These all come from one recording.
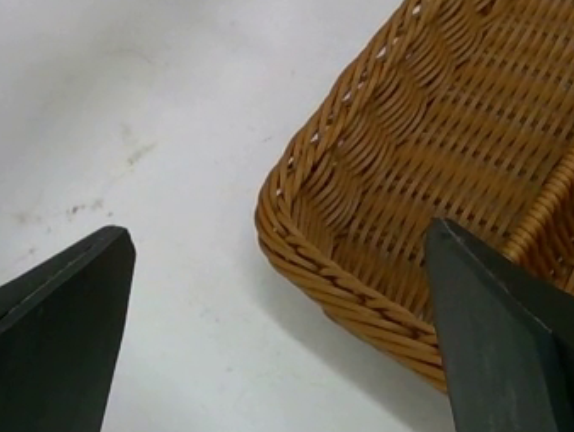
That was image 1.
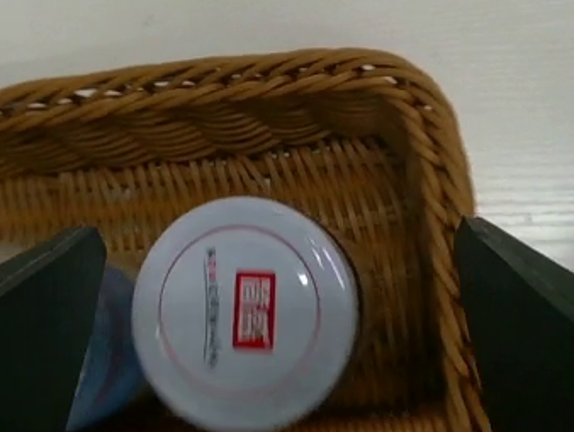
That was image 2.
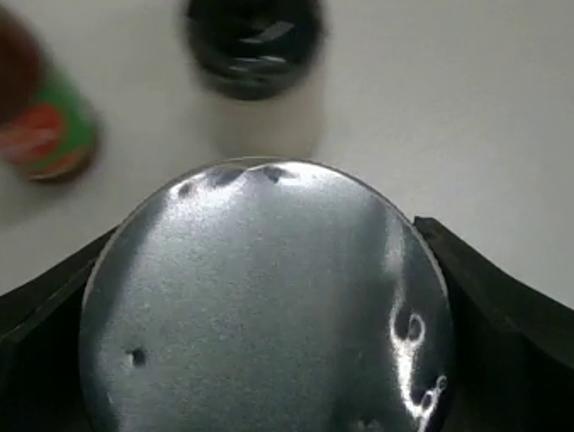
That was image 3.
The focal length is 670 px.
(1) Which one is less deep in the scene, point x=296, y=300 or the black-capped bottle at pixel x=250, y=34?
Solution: Point x=296, y=300
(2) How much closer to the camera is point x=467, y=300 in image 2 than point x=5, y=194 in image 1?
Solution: 0.285 metres
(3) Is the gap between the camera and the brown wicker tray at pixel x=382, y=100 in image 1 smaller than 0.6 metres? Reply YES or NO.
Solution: YES
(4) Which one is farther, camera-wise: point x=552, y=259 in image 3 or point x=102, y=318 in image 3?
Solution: Point x=552, y=259 in image 3
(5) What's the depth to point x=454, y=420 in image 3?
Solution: 0.112 metres
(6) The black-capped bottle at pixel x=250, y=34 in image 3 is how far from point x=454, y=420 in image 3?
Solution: 0.172 metres
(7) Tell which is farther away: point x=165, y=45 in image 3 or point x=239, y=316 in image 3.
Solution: Point x=165, y=45 in image 3
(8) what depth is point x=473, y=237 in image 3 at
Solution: 0.345 metres
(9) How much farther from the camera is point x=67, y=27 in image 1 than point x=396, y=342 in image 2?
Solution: 0.225 metres
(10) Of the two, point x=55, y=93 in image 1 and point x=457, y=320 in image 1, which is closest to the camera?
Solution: Point x=457, y=320 in image 1
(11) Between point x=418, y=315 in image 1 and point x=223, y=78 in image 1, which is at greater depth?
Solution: Point x=223, y=78 in image 1
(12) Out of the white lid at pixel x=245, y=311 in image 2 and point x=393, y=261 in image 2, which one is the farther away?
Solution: Point x=393, y=261 in image 2
